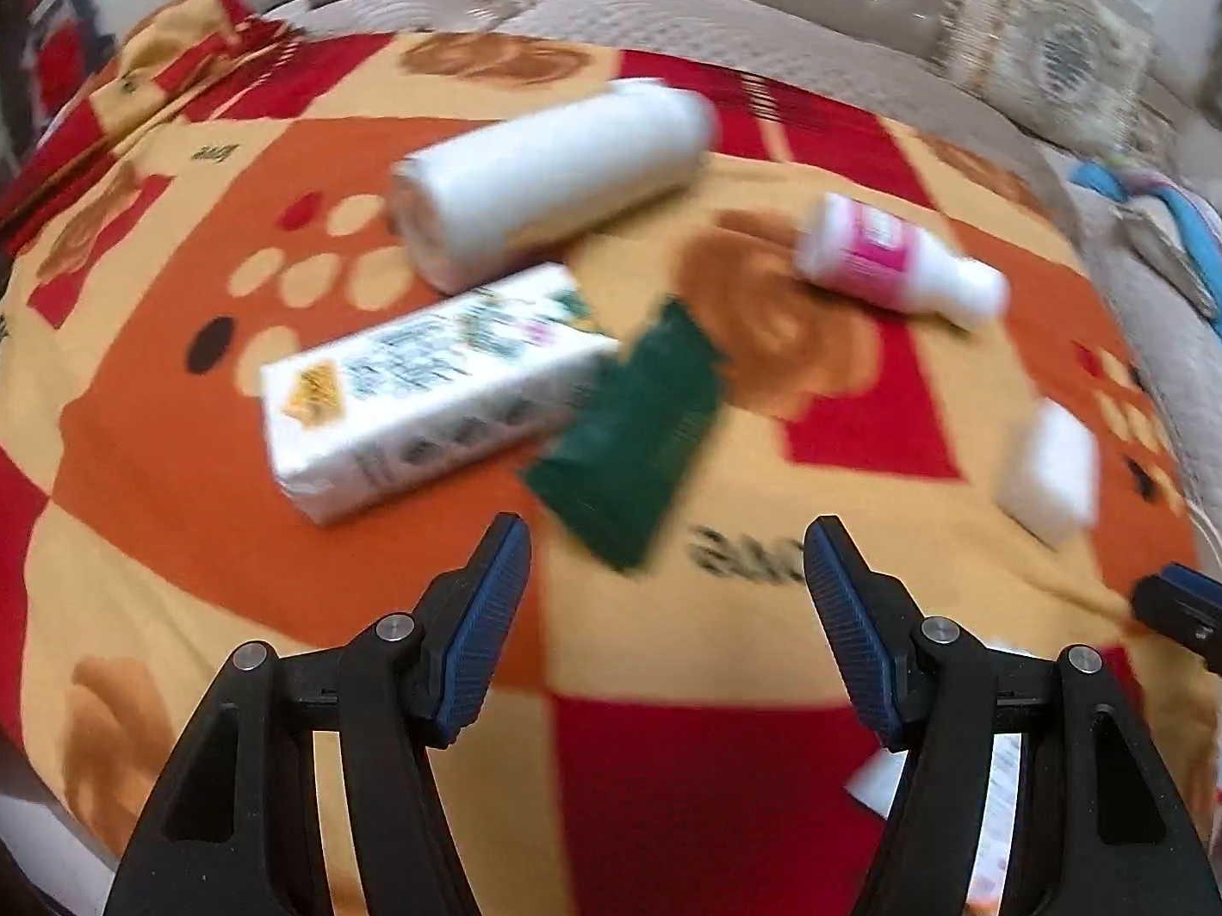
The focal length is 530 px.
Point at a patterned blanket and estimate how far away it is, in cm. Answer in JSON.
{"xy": [656, 762], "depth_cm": 13.2}
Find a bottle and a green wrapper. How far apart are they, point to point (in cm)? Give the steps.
Bottle: at (857, 249), depth ≈ 23.2 cm
Green wrapper: at (609, 479), depth ≈ 15.7 cm
Offset in the image plane ≈ 14.3 cm
Depth offset = 23.2 − 15.7 = 7.5 cm
Total distance = √(offset in the image plane² + depth offset²) = √(14.3² + 7.5²) = 16.1 cm
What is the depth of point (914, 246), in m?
0.233
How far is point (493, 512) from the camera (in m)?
0.170
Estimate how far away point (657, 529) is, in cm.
16.8
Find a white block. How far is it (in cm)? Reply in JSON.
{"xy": [1049, 490], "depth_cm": 18.2}
